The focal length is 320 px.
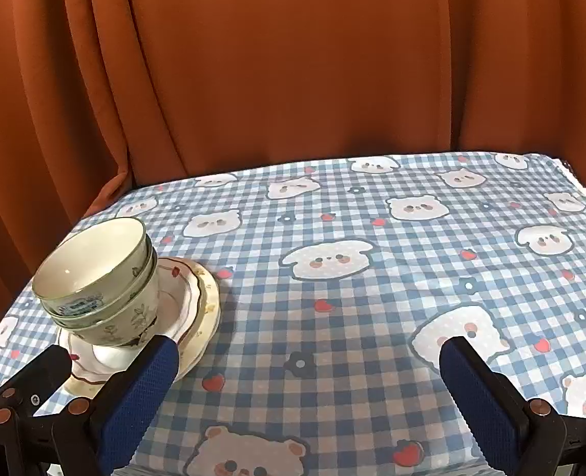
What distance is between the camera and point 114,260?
0.944ft

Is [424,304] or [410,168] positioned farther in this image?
[410,168]

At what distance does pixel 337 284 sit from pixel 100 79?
2.011ft

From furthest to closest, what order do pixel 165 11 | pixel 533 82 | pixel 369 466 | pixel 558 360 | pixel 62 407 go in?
pixel 533 82 → pixel 165 11 → pixel 62 407 → pixel 558 360 → pixel 369 466

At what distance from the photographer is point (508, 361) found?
0.236 metres

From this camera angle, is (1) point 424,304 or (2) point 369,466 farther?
(1) point 424,304

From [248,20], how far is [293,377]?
1.914 feet

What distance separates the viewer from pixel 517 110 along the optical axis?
1.826 feet

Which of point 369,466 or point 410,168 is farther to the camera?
point 410,168

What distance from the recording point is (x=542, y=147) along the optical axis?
1.975 feet

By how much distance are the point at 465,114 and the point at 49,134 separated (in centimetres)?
96.3

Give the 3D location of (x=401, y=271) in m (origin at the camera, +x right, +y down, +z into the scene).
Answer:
(0.131, 0.040, 0.363)

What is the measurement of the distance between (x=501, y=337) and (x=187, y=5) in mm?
715

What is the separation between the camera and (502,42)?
462mm

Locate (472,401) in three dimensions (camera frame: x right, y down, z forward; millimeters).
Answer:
(55, 51, 76)

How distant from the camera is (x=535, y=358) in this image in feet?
0.750

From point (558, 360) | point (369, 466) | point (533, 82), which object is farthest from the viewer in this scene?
point (533, 82)

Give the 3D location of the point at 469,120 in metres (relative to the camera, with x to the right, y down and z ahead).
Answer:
(0.393, -0.268, 0.594)

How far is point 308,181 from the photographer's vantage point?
0.605 m

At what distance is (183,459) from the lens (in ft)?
0.674

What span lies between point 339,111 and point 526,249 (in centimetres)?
43.6

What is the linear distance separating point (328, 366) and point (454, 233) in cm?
27.4

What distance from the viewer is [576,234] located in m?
0.364
